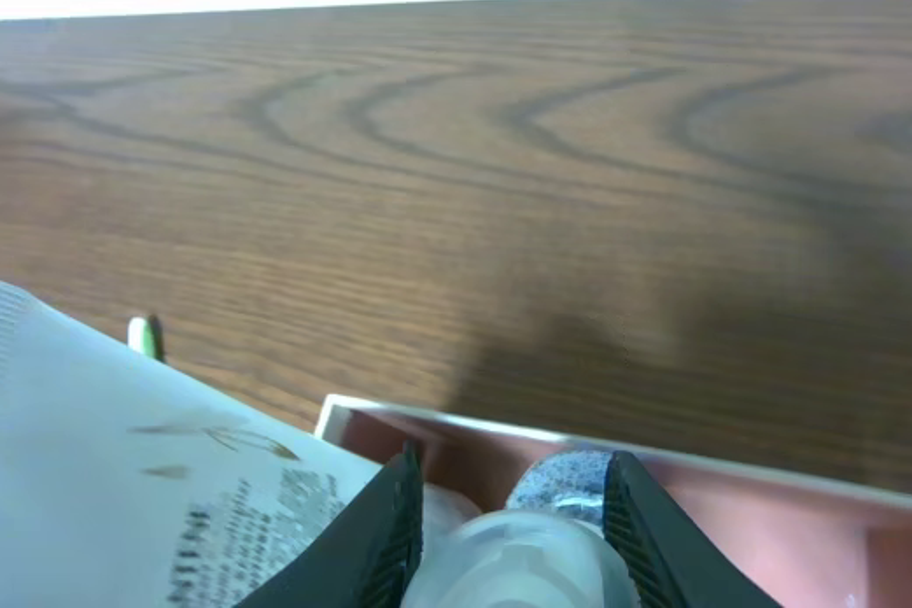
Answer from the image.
Operator: The white Pantene tube: left or right of the hand?
Robot: Left
Operator: Looking at this photo, what's the depth of the white Pantene tube?
Robot: 8.9 cm
